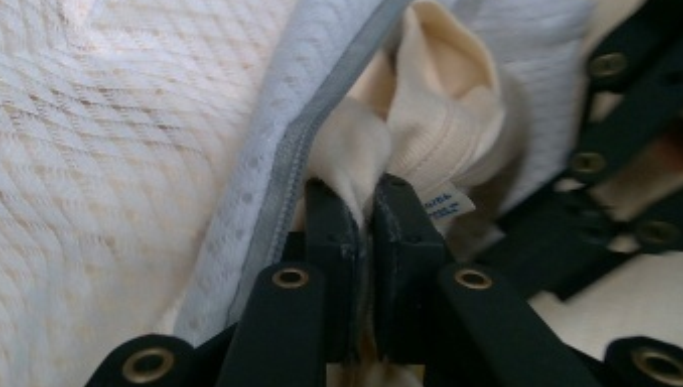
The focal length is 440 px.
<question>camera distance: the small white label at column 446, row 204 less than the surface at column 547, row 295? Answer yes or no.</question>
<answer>Yes</answer>
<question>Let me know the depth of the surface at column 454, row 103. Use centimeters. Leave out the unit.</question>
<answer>11</answer>
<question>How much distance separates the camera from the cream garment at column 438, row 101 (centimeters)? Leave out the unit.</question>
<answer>11</answer>
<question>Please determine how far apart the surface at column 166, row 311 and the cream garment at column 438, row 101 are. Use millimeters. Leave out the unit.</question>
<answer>96</answer>
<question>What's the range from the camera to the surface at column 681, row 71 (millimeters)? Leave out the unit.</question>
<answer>98</answer>
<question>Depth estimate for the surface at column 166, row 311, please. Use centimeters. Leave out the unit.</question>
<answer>13</answer>
